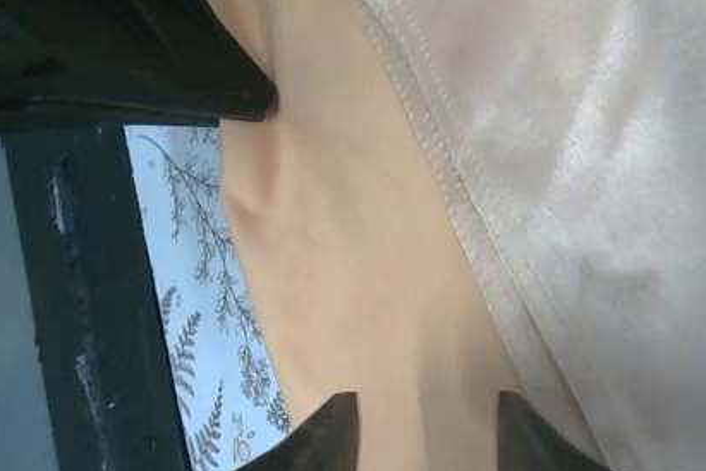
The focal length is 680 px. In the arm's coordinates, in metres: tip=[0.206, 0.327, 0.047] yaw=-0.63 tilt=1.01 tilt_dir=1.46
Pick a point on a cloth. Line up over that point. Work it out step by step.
Cloth: at (562, 167)
Spot straight below the gripper: (505, 391)
Gap right in the image ≈ 0.021 m
Gap up in the image ≈ 0.053 m
Image right, in the arm's axes = (cos(yaw), sin(yaw)) = (cos(-0.63), sin(-0.63)) = (0.808, -0.589)
Image up, in the arm's axes = (-sin(yaw), cos(yaw)) = (0.589, 0.808)
Move = gap right × image right + gap up × image up = 0.021 × (0.808, -0.589) + 0.053 × (0.589, 0.808) = (0.048, 0.030) m
Target = tip + move = (0.206, 0.327) + (0.048, 0.030) = (0.254, 0.357) m
Distance to move = √(0.048² + 0.030²) = 0.057 m
Lined up before moving (within 0.02 m)? 0.057 ≥ 0.02, so no
